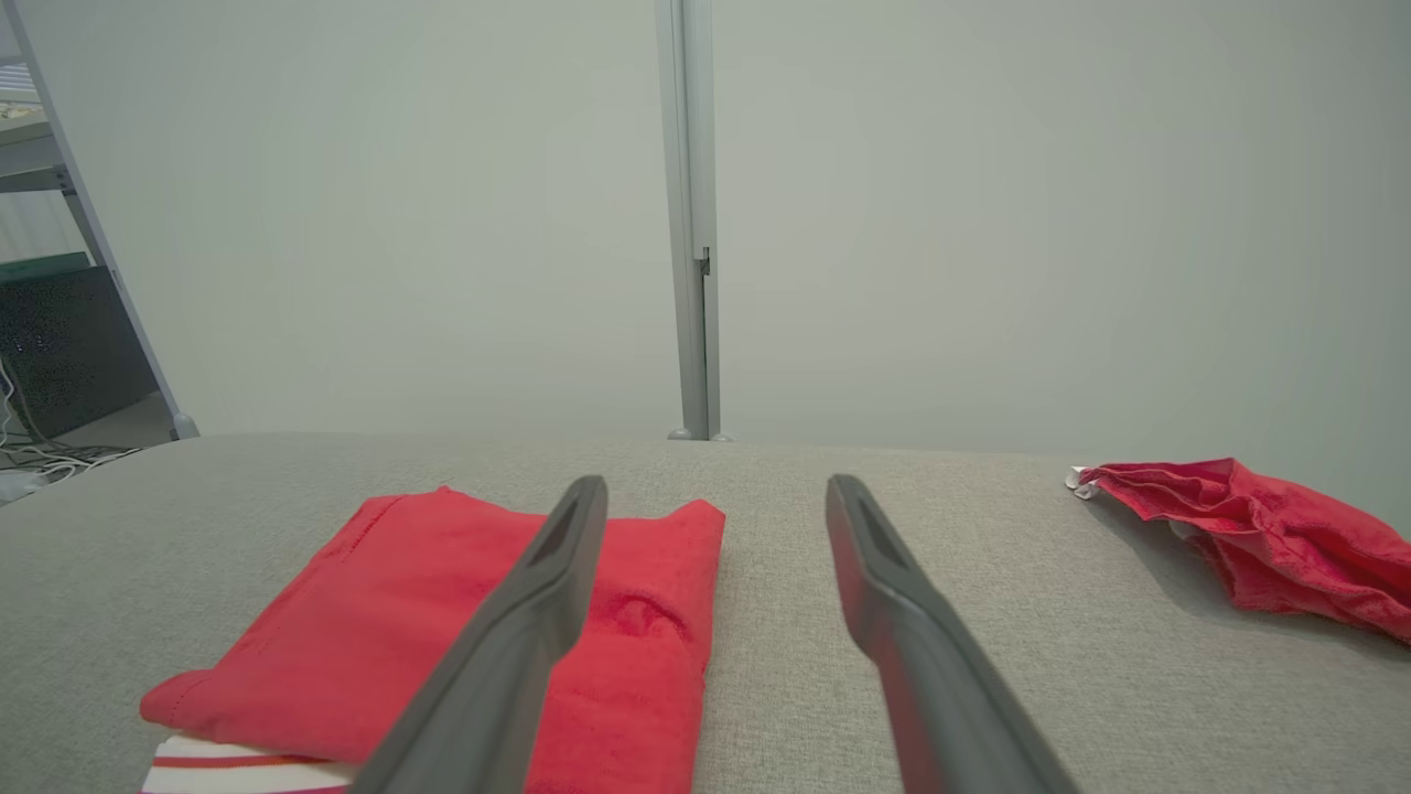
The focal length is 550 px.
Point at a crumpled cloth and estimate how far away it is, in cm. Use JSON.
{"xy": [1256, 535], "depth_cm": 24.2}
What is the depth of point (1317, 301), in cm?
57.7
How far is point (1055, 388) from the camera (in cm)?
68.1
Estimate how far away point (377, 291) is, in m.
0.83
